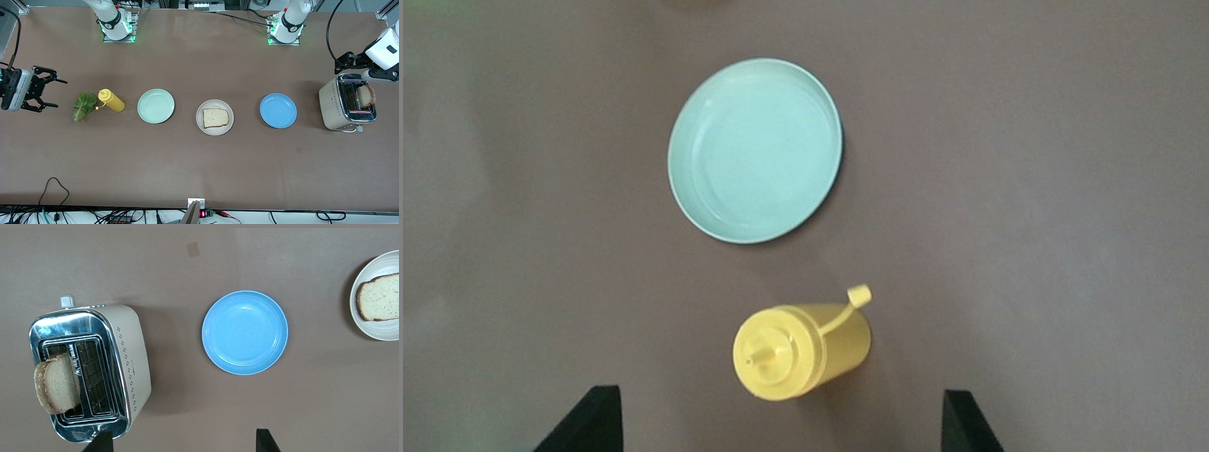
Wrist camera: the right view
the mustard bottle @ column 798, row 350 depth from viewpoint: 36.9 cm
